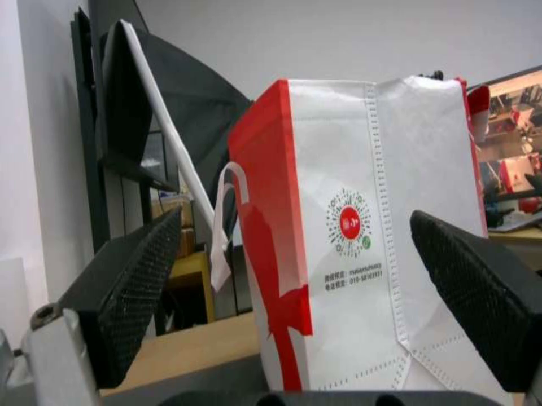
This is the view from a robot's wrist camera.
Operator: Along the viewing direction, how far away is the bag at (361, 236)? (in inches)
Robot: Around 9.5 inches
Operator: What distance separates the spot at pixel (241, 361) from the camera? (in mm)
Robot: Around 532 millimetres
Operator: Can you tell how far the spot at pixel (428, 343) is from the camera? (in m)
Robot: Around 0.254 metres
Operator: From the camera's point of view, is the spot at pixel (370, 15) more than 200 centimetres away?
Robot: Yep
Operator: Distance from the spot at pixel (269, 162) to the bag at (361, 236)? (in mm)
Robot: Around 96 millimetres
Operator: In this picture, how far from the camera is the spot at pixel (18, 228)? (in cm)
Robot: Around 76.1 centimetres
